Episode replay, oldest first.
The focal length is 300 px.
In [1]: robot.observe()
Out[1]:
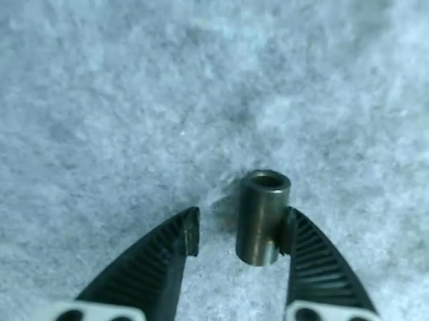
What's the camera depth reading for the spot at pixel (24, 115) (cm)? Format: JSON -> {"value_cm": 10.9}
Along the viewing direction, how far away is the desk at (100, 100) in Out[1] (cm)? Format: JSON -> {"value_cm": 10.7}
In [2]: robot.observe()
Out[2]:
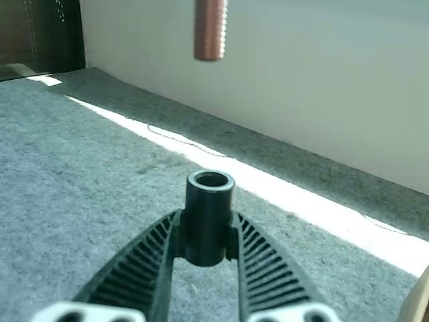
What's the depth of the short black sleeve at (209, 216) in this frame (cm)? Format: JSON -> {"value_cm": 11.6}
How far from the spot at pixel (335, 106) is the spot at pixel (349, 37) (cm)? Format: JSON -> {"value_cm": 9.4}
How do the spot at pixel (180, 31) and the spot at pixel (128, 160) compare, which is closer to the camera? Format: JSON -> {"value": "spot at pixel (128, 160)"}
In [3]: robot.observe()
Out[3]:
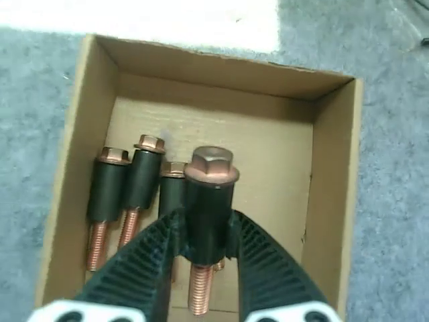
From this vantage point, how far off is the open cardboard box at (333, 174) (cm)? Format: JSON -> {"value_cm": 18.0}
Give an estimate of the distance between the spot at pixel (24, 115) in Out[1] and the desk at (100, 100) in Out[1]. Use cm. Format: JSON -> {"value_cm": 2.9}
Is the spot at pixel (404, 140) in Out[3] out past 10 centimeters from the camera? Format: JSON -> {"value": true}
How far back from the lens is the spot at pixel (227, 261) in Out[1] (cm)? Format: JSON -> {"value_cm": 13.5}
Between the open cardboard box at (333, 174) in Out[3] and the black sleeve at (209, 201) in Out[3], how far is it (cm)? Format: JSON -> {"value_cm": 9.9}
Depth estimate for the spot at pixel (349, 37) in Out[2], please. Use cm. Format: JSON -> {"value_cm": 40.2}
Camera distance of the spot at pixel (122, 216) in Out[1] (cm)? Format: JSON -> {"value_cm": 12.7}
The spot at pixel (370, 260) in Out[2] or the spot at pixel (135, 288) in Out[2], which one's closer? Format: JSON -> {"value": "spot at pixel (135, 288) in Out[2]"}
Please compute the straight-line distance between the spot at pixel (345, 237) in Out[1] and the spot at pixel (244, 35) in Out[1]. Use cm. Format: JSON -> {"value_cm": 9.0}
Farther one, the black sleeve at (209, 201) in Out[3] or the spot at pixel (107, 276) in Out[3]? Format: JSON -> {"value": "black sleeve at (209, 201) in Out[3]"}
